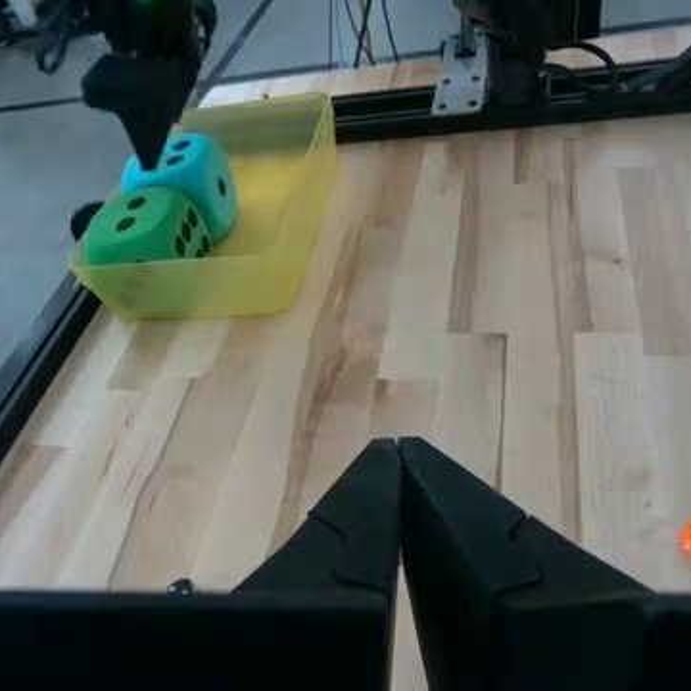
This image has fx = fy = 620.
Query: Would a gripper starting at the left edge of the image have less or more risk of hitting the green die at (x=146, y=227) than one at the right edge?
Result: More
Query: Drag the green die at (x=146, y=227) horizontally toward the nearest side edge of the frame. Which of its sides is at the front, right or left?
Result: Left
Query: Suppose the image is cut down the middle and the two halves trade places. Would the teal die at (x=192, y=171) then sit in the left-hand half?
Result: No
